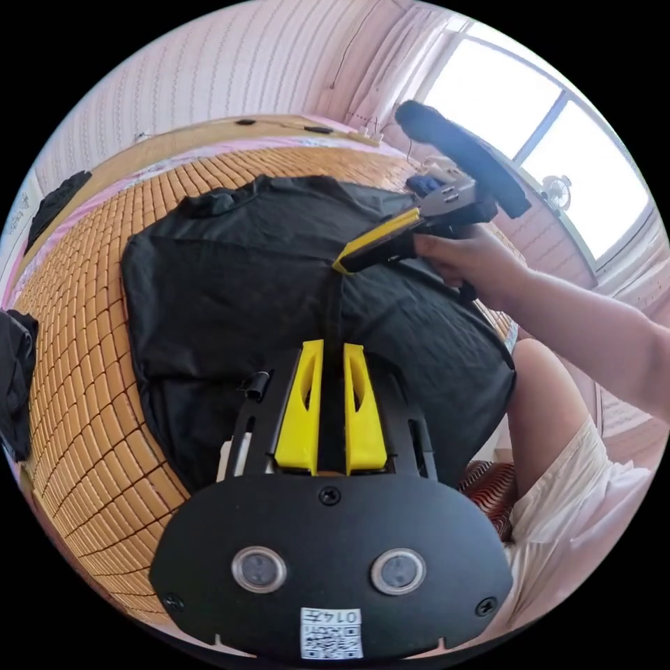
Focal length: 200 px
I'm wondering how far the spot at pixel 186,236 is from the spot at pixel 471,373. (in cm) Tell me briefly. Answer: About 46.8 cm.
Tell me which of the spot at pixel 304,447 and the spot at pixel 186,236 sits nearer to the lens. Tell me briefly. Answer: The spot at pixel 304,447, I think.
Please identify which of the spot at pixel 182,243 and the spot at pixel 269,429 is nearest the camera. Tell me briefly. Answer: The spot at pixel 269,429 is in front.
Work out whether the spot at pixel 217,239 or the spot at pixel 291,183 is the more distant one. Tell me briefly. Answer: It would be the spot at pixel 291,183.
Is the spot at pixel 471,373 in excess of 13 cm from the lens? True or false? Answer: True
